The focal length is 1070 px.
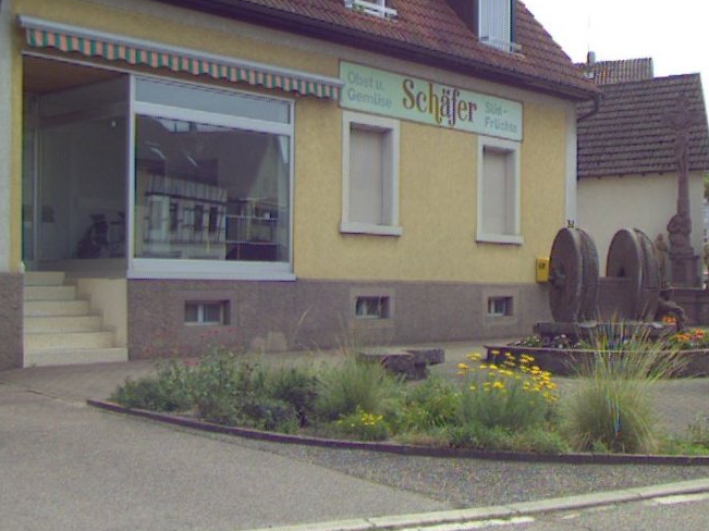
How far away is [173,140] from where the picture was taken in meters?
19.5

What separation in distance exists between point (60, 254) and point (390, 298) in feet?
18.2

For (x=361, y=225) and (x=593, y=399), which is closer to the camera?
(x=593, y=399)

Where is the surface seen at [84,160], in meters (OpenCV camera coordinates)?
(-4.58, -1.71, 18.07)

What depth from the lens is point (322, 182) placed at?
54.1ft

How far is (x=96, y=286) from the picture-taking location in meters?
14.1

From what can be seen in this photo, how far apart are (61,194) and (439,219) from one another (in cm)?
640

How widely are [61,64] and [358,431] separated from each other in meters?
7.36

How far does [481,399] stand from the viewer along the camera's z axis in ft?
27.7

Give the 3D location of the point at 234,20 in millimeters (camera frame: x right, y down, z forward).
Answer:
(-1712, -3349, 15149)

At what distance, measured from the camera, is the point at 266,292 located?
50.8ft

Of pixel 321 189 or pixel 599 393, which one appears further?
pixel 321 189

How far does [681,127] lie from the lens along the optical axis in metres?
28.2

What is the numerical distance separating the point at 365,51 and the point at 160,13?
13.2 feet

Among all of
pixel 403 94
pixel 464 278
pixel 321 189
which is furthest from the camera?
pixel 464 278

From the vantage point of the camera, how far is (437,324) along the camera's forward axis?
18.4 m

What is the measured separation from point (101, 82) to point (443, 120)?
5964 millimetres

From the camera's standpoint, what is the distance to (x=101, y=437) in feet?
26.6

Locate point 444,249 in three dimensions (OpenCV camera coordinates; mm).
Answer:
(1566, -254, 18649)

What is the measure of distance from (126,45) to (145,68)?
475 millimetres

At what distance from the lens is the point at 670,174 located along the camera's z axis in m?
29.1

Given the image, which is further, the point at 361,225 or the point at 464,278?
the point at 464,278

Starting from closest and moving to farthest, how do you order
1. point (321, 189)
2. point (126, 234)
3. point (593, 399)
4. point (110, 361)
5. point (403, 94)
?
1. point (593, 399)
2. point (110, 361)
3. point (126, 234)
4. point (321, 189)
5. point (403, 94)
